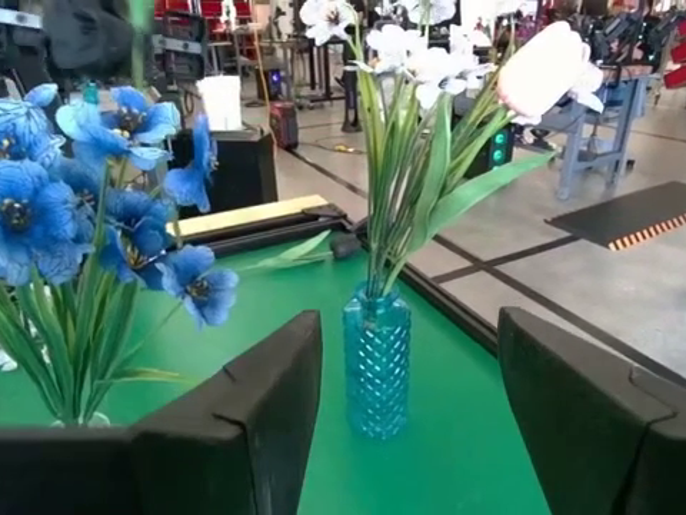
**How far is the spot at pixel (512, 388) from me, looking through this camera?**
0.095 m

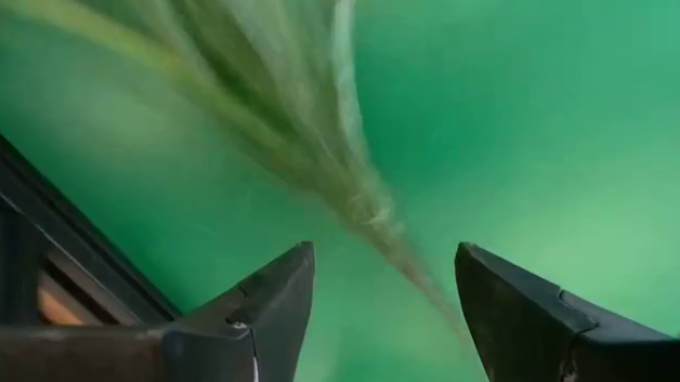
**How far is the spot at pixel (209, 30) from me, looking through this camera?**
0.136 m

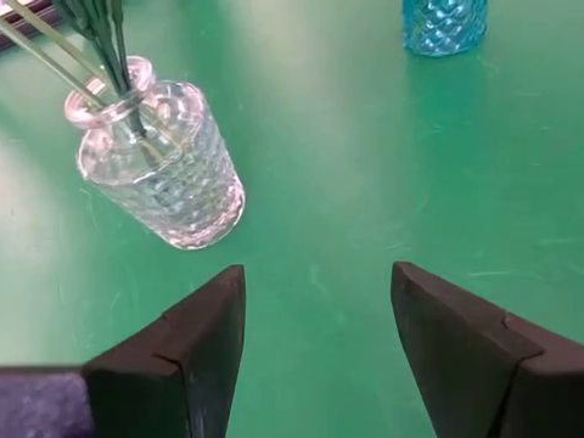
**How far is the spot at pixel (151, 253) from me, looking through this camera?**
0.244 m

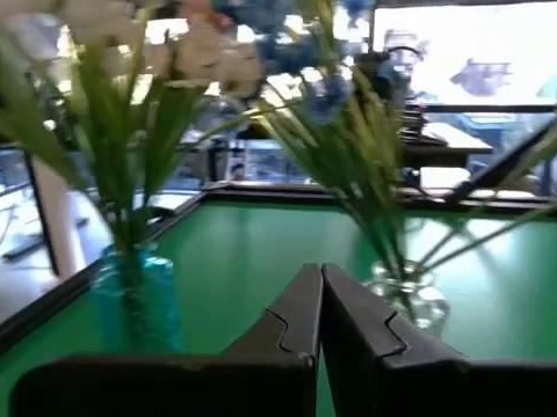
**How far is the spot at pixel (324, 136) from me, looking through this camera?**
0.267 m

